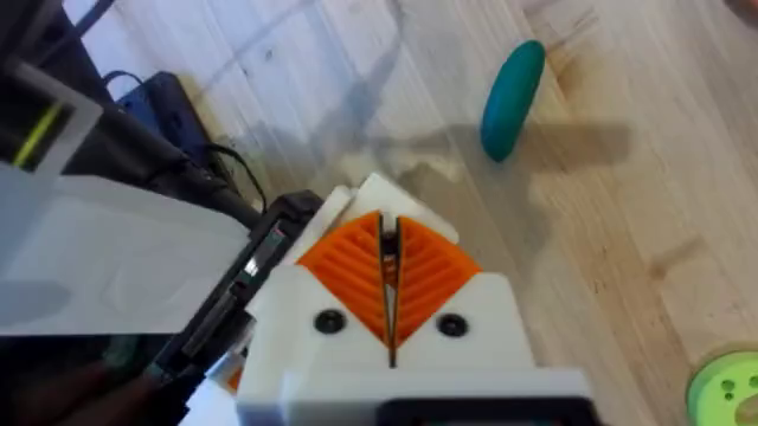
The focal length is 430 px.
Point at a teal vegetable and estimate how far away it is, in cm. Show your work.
Location: (512, 101)
Opposite edges: (488, 156), (533, 39)
Span in the image = sqrt((533 - 488)**2 + (156 - 39)**2) = 125 px
True span ~ 9.1 cm
Distance from the camera = focal length * true span / span in the image = 430 * 9.1 / 125 = 31.3 cm
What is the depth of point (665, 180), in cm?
33.5
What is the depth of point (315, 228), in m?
0.189
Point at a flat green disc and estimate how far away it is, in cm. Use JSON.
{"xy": [725, 385], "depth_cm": 33.6}
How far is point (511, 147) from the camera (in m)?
0.334
